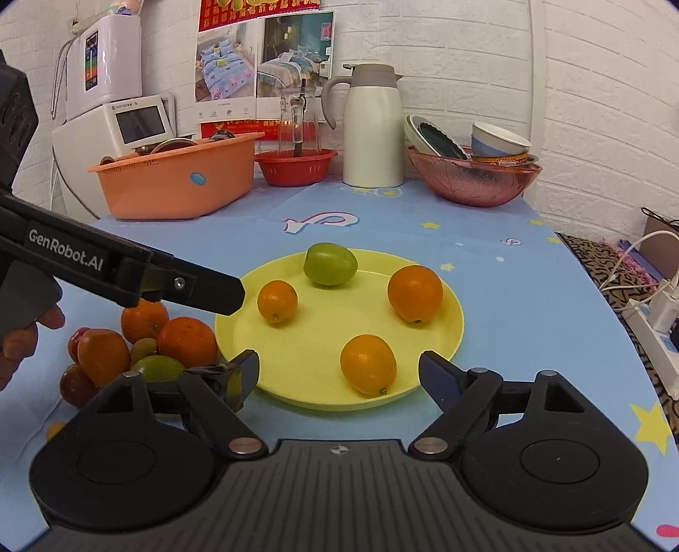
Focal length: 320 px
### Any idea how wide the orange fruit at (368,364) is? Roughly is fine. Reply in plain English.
The real-world width of the orange fruit at (368,364) is close to 3 cm.

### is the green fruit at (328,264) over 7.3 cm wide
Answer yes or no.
No.

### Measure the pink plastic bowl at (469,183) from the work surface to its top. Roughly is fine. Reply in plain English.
In this pose, the height of the pink plastic bowl at (469,183) is 8 cm.

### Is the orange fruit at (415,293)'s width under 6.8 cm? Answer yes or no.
Yes.

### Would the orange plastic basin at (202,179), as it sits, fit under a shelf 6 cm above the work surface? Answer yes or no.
No.

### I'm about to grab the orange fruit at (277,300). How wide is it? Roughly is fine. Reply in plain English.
For the orange fruit at (277,300), the width is 3 cm.

